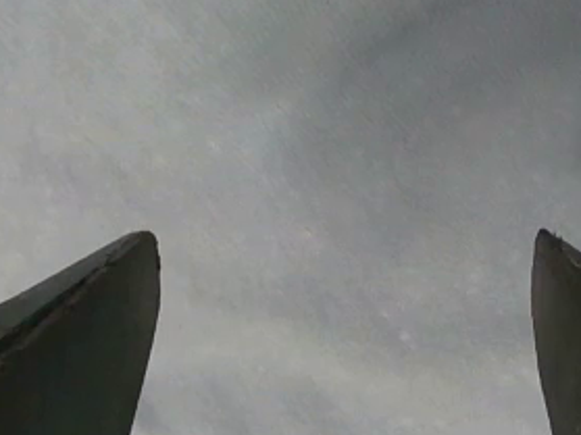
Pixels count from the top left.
### Now find how far the surface at (173, 65) is from the surface at (348, 198). Answer in inches. Just the number.
1.9

### Which lies at the greater depth: the surface at (107, 182) or the surface at (455, 163)?
surface at (107, 182)

### Tell me the distance from the viewpoint to the surface at (313, 163). Answer in inches. Just the number.
7.2

### Could you work out the distance between the surface at (313, 163) and the surface at (521, 207)? Answer in inches. Just the number.
1.8

### Estimate depth: the surface at (348, 198). Answer in inches. Just the number.
7.2

### Measure the surface at (571, 207) to the surface at (107, 182), straight line. Answer in inches. Just the number.
4.3

